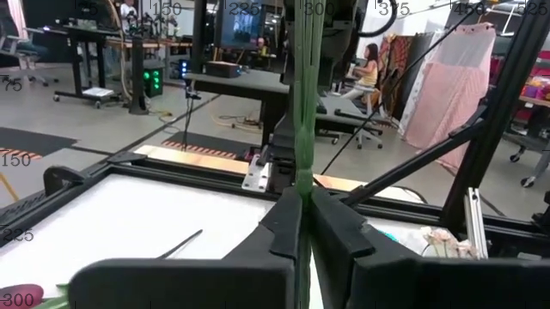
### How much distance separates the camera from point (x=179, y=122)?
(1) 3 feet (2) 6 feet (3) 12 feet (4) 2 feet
(3)

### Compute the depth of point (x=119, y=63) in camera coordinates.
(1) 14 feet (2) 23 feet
(1)

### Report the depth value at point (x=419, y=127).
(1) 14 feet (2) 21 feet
(1)

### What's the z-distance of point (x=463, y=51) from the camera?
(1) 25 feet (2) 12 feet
(2)

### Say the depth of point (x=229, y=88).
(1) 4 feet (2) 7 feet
(1)

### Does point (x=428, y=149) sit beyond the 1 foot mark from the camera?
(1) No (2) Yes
(2)

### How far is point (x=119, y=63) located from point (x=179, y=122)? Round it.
6 feet

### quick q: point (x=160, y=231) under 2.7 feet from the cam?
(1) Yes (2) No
(1)

